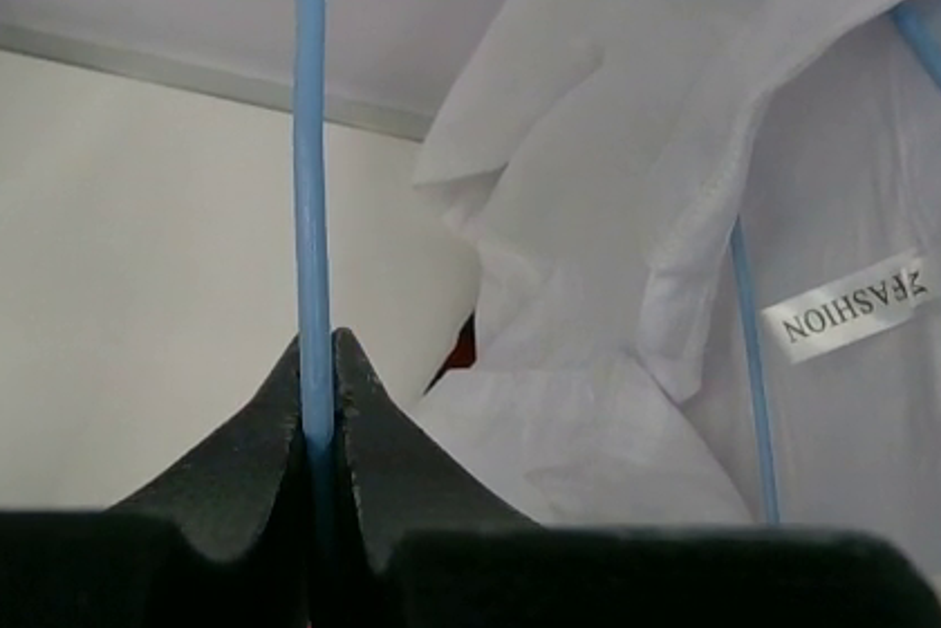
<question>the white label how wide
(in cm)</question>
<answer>1.5 centimeters</answer>
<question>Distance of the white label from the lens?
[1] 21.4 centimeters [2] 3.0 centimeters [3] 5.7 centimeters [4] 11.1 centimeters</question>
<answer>1</answer>
